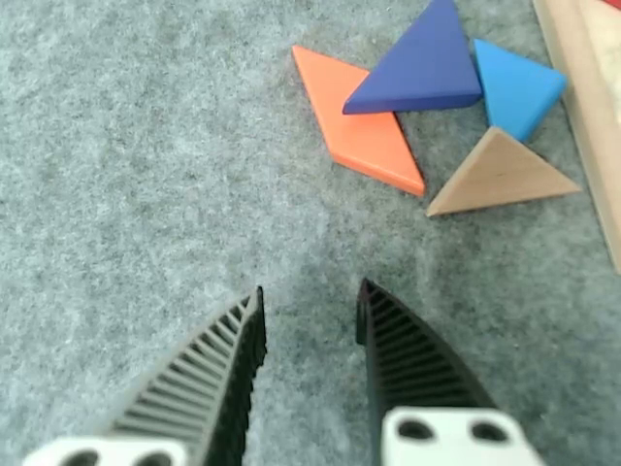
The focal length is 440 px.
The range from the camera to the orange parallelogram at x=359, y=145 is 14 cm.
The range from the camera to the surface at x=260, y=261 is 14 cm.
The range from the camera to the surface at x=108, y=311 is 15 cm.
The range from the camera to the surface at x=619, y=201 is 13 cm.
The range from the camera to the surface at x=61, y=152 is 16 cm.
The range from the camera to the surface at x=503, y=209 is 14 cm.
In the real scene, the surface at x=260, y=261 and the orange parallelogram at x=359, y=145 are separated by 5 cm, point to point.
